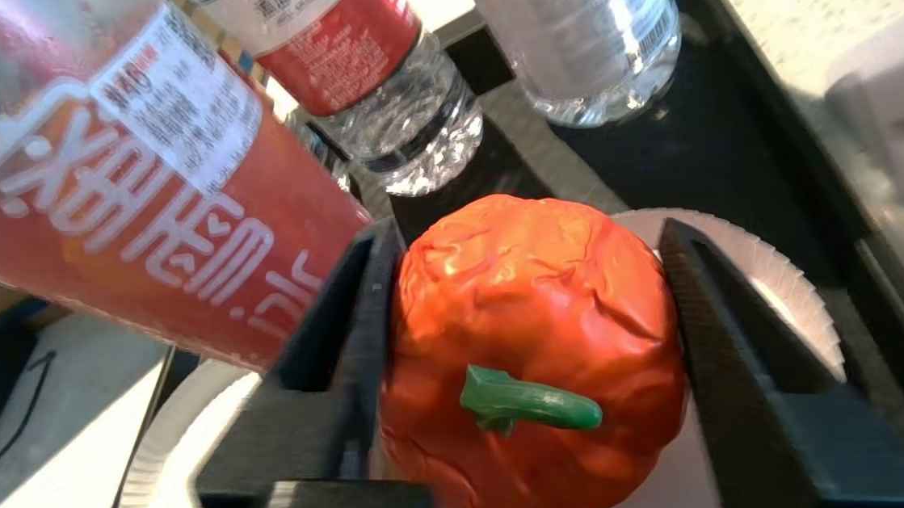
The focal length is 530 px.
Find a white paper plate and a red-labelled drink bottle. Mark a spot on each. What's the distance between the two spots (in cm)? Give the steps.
White paper plate: at (777, 283), depth ≈ 15.0 cm
Red-labelled drink bottle: at (130, 202), depth ≈ 10.5 cm
Gap in the image plane ≈ 15.7 cm
Depth gap = 15.0 - 10.5 = 4.5 cm
Total distance = sqrt(gap in the image plane^2 + depth gap^2) = sqrt(15.7^2 + 4.5^2) = 16.3 cm
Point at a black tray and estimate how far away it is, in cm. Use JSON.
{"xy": [777, 122], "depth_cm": 17.4}
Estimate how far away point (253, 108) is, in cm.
12.9
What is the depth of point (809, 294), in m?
0.142
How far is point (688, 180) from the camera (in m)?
0.193
